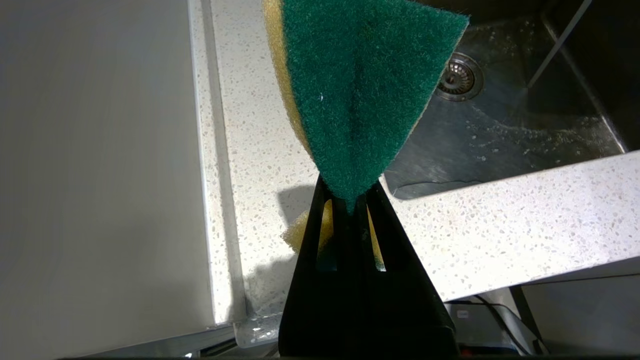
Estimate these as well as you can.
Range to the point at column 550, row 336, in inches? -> About 35.4in
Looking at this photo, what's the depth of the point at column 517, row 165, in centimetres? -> About 56.3cm
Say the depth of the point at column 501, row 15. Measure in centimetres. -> About 65.3cm
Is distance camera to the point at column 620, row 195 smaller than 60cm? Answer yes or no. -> Yes
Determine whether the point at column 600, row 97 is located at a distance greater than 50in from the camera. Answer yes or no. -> No
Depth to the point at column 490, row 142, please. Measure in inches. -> About 22.8in
